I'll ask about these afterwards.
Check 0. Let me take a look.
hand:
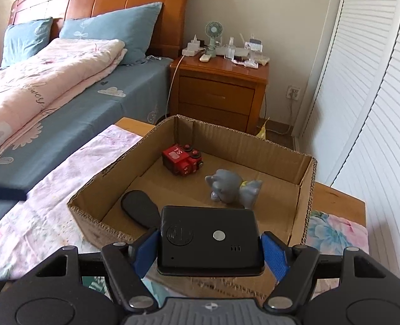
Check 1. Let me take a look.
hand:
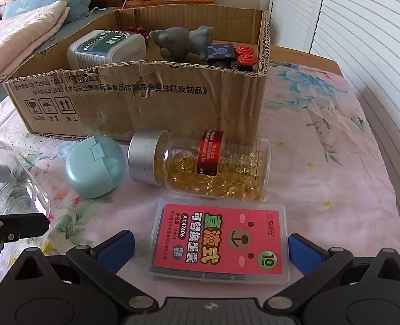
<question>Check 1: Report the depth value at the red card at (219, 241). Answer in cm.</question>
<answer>The red card at (219, 241) lies at roughly 13.8 centimetres from the camera.</answer>
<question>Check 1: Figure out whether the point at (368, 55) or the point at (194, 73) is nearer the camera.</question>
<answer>Of the point at (194, 73) and the point at (368, 55), the lower depth value goes to the point at (194, 73).</answer>
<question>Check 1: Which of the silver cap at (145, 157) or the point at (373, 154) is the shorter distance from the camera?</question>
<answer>Between the point at (373, 154) and the silver cap at (145, 157), the nearer to the camera turns out to be the silver cap at (145, 157).</answer>
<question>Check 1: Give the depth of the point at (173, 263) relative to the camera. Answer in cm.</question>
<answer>Looking through the camera, the point at (173, 263) is about 13.0 centimetres away.</answer>
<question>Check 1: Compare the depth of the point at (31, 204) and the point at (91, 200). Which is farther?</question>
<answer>Measured from the camera, the farther of the point at (31, 204) and the point at (91, 200) is the point at (91, 200).</answer>
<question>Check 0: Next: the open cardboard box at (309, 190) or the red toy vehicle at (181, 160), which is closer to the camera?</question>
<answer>Looking at the open cardboard box at (309, 190) and the red toy vehicle at (181, 160), what sits nearer the lens is the open cardboard box.</answer>
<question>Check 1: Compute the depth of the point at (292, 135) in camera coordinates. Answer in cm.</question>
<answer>The point at (292, 135) is at a depth of 21.0 centimetres.</answer>
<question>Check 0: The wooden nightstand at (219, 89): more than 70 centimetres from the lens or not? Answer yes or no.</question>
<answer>yes</answer>
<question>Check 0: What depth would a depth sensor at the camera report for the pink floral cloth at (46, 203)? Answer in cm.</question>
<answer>The pink floral cloth at (46, 203) sits 32.5 centimetres from the camera.</answer>
